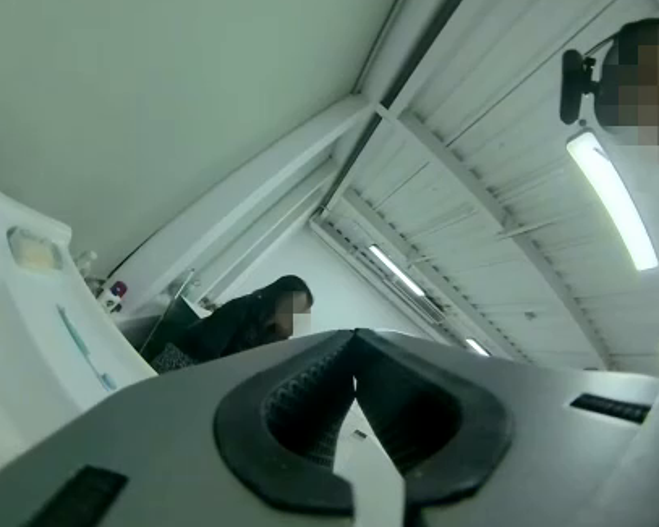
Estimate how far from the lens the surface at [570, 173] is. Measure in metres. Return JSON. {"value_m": 1.188}
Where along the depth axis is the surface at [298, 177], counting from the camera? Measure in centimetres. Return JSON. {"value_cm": 223.8}
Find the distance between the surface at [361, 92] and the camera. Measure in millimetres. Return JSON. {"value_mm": 1574}
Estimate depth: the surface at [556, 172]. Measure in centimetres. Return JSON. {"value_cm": 126.5}
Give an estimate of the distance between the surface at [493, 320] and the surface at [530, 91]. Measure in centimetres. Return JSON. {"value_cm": 347.9}
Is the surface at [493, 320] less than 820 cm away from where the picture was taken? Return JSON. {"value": true}
